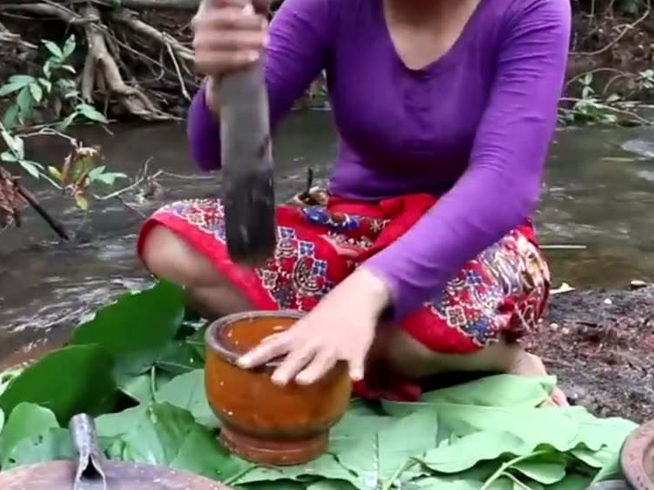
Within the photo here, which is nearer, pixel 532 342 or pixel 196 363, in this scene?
pixel 196 363

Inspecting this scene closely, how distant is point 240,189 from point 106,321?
51 centimetres

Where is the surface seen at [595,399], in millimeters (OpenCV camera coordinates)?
(454, 262, 2074)

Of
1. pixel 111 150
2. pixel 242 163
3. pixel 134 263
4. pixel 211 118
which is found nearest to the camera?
pixel 242 163

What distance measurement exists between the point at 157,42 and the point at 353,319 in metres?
3.30

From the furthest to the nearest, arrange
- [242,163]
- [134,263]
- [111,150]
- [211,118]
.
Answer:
[111,150], [134,263], [211,118], [242,163]

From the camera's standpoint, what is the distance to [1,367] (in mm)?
2291

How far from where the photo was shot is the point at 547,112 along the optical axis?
1610mm

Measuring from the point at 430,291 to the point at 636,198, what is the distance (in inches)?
87.7

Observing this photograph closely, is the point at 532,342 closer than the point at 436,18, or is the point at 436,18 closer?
the point at 436,18

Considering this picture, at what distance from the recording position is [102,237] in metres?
3.15

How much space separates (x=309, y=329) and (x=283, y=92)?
51 centimetres

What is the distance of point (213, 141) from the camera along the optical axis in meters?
1.67

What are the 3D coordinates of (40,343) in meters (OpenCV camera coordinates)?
(-0.57, 0.20, 2.41)

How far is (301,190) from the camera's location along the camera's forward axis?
3.45m

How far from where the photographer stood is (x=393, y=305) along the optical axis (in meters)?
1.45

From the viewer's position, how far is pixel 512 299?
1.74m

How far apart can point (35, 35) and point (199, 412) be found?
125 inches

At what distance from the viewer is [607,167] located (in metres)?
3.98

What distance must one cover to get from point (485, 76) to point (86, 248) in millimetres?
1607

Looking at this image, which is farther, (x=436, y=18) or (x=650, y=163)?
(x=650, y=163)

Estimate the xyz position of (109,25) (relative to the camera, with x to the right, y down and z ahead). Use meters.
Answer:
(-0.80, -0.81, 4.49)

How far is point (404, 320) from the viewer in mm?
1623
